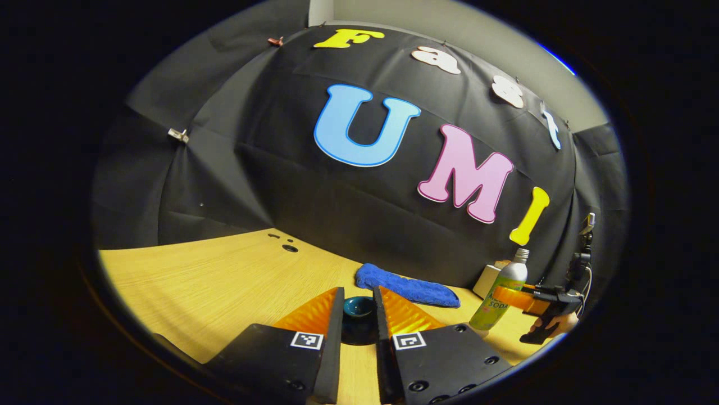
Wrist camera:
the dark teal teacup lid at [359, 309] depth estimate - 108 mm.
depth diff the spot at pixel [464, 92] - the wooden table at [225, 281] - 295 mm.
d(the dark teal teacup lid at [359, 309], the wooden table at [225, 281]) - 258 mm.
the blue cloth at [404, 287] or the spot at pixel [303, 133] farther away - The spot at pixel [303, 133].
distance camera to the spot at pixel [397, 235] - 587 mm.
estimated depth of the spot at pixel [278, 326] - 65 mm.
